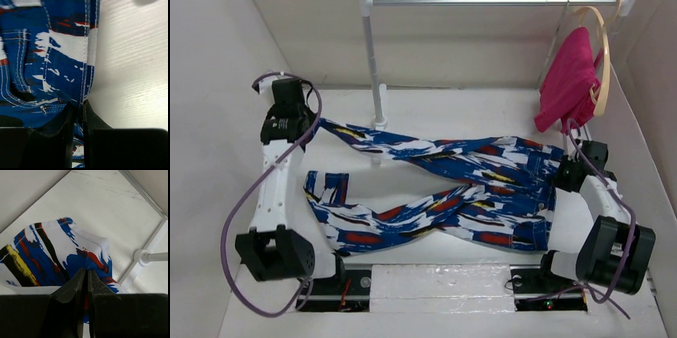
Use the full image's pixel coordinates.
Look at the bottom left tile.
**Question:** distance from camera to point <111, 249>?
**Answer:** 17 inches.

**Question:** Give me the depth of point <89, 275>.
**Answer:** 5 inches.

**Question:** Depth check: which is nearer the camera, point <0, 287> or point <124, 175>?
**Answer:** Point <0, 287>.

**Question:** Give me the range from the camera to point <18, 191>.
**Answer:** 13 inches.

**Question:** What's the depth of point <109, 182> in this frame?
**Answer:** 18 inches.

